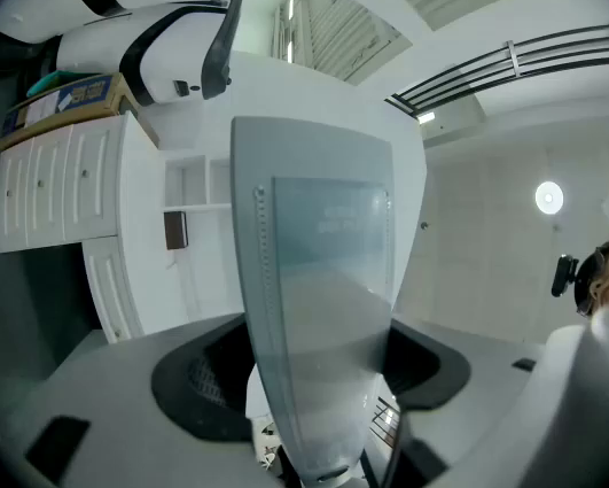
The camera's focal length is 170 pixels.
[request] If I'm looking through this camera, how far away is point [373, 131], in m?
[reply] 1.510 metres
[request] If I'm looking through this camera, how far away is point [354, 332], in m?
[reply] 0.080 metres
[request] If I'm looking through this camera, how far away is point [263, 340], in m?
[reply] 0.070 metres
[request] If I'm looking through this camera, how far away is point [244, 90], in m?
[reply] 0.953 metres
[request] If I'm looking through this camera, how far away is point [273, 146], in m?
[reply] 0.062 metres
